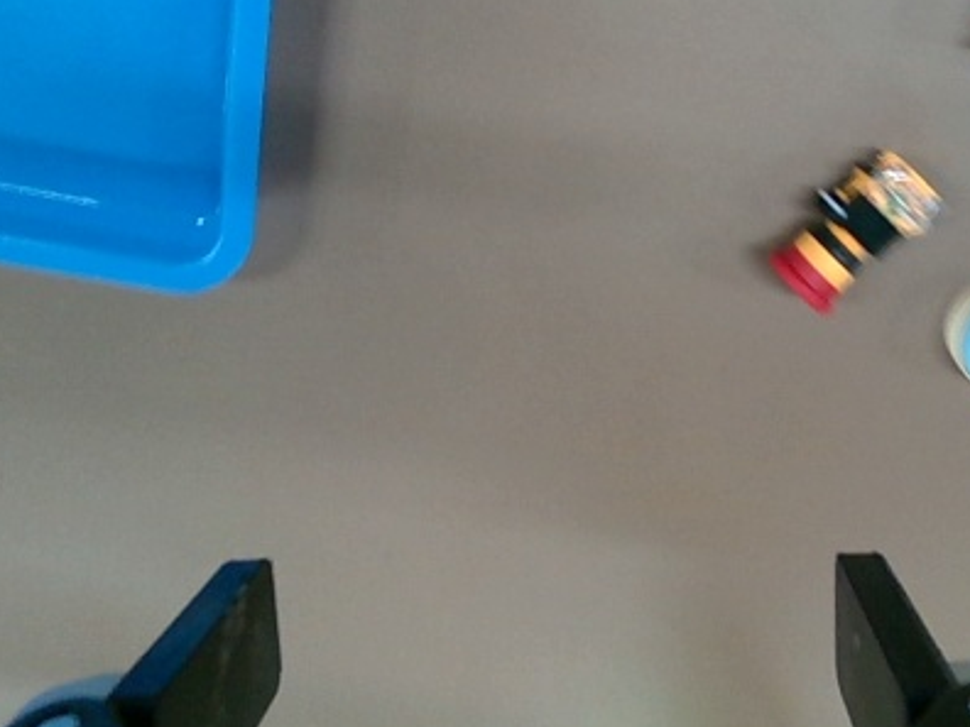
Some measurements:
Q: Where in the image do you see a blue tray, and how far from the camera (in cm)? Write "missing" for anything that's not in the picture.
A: (x=199, y=253), 42.8cm
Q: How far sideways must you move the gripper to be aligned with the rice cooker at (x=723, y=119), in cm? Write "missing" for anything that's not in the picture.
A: missing
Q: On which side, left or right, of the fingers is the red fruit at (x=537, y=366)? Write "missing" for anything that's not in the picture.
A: missing
